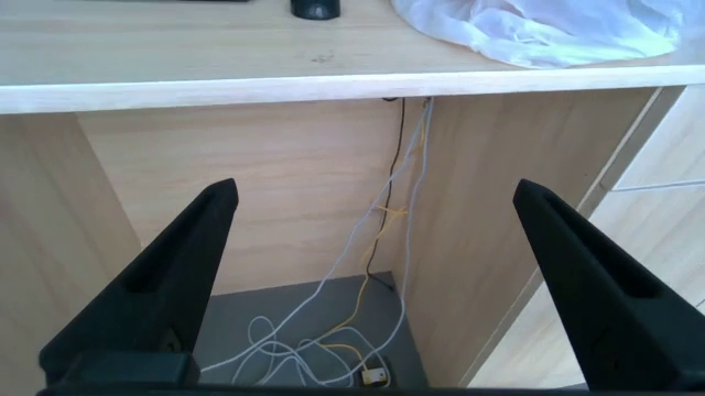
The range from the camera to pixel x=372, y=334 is 1140 millimetres.
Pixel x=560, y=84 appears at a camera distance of 298 millimetres.
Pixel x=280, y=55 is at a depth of 281 millimetres.
